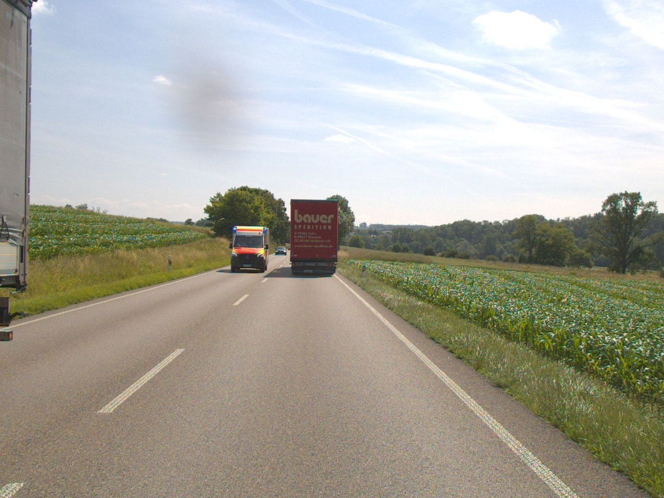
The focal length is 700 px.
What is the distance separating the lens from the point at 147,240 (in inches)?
2105

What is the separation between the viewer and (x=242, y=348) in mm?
10623

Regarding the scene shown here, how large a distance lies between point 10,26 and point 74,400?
3659 mm

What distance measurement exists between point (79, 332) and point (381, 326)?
5611 mm

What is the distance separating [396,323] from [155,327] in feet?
15.6

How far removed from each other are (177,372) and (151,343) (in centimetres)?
273

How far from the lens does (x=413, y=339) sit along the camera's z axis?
11852 millimetres

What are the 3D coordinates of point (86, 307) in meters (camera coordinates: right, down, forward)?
(-6.01, 1.38, 17.23)

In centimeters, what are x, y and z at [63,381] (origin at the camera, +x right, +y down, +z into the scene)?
(-304, 143, 798)

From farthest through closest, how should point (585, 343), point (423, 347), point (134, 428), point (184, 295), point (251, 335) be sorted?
point (184, 295), point (585, 343), point (251, 335), point (423, 347), point (134, 428)

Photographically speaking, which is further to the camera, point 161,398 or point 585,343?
point 585,343

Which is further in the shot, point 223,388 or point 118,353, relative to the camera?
point 118,353

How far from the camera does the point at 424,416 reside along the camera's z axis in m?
6.42

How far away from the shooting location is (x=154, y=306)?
58.6ft

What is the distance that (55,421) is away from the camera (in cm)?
608

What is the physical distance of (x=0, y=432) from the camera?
581 cm

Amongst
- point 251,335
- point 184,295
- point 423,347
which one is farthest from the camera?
point 184,295

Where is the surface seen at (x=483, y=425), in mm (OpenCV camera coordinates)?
(1302, 1444, 6019)

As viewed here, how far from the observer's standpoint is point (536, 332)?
15.6m

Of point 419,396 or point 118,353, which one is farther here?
point 118,353

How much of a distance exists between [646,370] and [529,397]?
5744 mm

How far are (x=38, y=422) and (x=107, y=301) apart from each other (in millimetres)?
13280

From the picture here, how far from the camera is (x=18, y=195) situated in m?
7.26
